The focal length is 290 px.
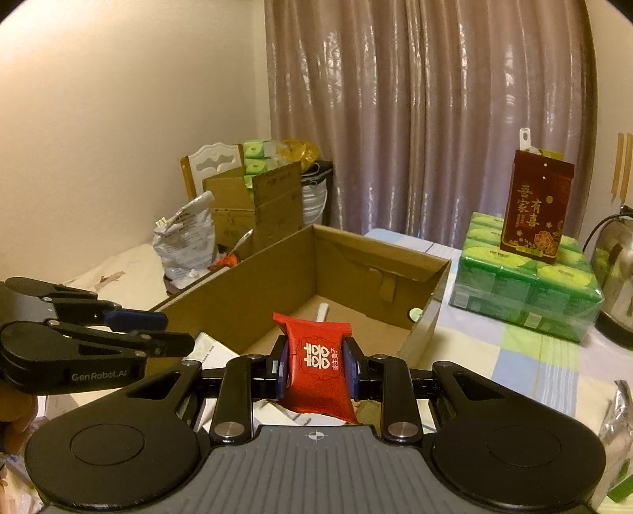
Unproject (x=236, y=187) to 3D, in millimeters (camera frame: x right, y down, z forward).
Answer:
(-307, -332, 1082)

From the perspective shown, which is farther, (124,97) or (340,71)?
(340,71)

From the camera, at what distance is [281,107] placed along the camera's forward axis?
1.677 m

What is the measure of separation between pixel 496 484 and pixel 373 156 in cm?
158.2

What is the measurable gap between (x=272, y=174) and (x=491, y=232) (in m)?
0.902

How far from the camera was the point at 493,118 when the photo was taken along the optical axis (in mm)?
1074

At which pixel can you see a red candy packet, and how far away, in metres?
(316, 380), 0.111 metres

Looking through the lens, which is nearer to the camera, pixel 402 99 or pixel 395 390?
pixel 395 390

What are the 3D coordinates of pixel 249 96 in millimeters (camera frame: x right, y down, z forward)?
(-448, -1185, 1689)

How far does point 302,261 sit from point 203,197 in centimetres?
73.0

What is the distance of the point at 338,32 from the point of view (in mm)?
1230

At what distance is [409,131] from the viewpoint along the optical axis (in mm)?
1286

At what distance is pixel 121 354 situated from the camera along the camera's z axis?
126mm

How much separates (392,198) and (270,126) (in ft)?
3.162

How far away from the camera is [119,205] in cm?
125.8

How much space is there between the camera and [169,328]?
282 mm

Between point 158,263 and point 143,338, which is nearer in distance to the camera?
point 143,338

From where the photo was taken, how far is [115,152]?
1136 mm
